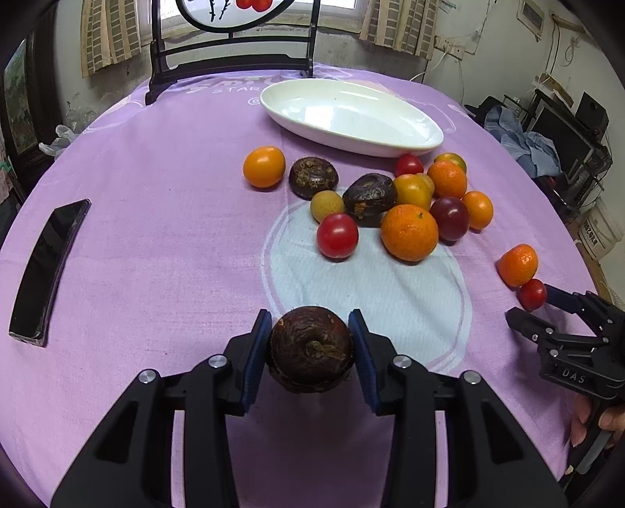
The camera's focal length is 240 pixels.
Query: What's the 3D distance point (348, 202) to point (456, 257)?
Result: 10.6 cm
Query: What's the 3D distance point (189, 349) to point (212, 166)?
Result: 17.3 cm
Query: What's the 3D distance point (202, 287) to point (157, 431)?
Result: 10.2 cm
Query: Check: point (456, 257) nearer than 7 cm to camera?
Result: no
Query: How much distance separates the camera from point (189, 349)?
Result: 11.8 cm
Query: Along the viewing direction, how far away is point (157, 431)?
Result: 4.8 cm
